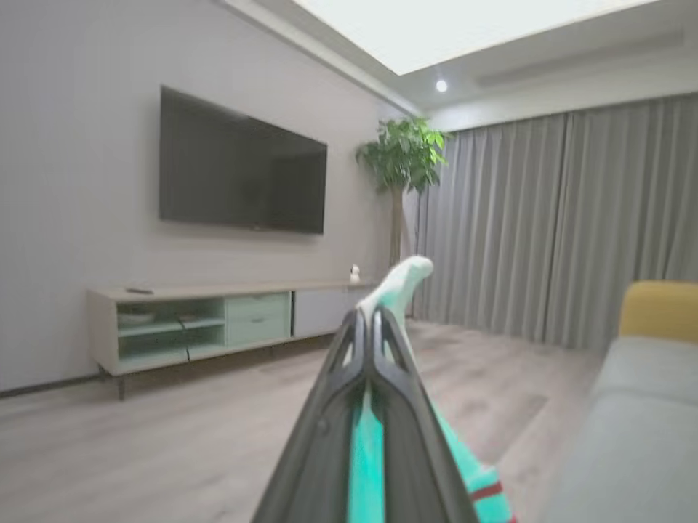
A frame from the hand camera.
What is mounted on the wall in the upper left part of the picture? A flat-screen TV
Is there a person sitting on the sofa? No, nobody is there.
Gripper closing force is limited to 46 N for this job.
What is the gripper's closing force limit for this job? 46 N
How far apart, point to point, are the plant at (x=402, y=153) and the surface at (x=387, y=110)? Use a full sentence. The Euclidean distance from the plant at (x=402, y=153) to the surface at (x=387, y=110) measures 2.1 ft.
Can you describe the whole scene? A gripper holds a white and turquoise cloth-like item in a living room with a pale wood-look floor. A long low cabinet stands along the left wall beneath a mounted screen, with a leafy plant near the corner. Grey curtains hang across the back, and part of a light sofa with a yellow section is on the right.
